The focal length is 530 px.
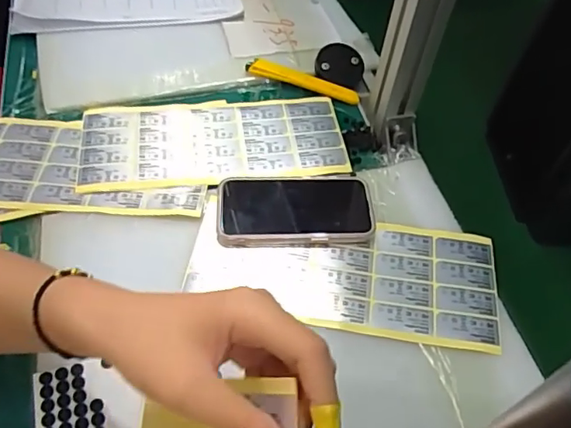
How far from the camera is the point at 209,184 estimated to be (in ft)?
1.76

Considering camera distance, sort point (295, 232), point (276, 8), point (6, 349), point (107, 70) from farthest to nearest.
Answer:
1. point (276, 8)
2. point (107, 70)
3. point (295, 232)
4. point (6, 349)

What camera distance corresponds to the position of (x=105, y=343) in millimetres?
266

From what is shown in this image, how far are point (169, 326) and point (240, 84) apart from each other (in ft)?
1.44

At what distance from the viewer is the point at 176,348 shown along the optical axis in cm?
23.9

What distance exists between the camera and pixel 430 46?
526 mm

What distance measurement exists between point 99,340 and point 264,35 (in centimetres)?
52.3

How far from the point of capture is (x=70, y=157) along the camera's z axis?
550mm

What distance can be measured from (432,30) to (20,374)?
47.5cm

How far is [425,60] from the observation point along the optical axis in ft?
1.76

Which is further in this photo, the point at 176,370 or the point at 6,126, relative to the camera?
the point at 6,126

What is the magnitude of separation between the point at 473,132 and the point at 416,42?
171mm

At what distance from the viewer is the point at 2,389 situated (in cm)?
41.1

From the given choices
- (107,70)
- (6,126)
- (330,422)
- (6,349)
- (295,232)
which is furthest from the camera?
(107,70)

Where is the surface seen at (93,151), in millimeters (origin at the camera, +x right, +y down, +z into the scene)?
(-201, -65, 556)

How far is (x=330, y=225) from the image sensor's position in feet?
1.62

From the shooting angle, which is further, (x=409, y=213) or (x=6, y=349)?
(x=409, y=213)

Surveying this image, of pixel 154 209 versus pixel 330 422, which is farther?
pixel 154 209

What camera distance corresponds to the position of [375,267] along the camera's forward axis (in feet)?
1.60

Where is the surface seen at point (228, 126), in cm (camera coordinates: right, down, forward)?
(-6.3, -9.7, 58.7)

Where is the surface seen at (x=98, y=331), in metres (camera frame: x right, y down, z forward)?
(-0.094, 0.059, 0.268)

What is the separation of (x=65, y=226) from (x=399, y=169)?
34.2 centimetres

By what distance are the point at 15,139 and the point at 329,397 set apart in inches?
18.77
